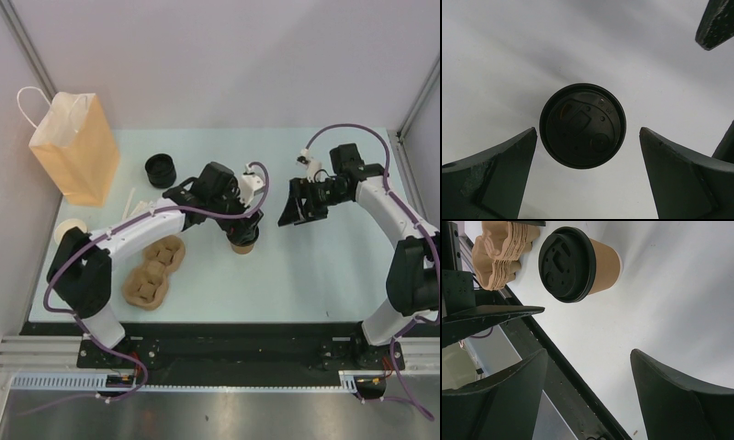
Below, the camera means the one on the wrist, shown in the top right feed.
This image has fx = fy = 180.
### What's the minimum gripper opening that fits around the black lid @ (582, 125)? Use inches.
3.3 inches

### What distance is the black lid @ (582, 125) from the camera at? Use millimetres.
168 millimetres

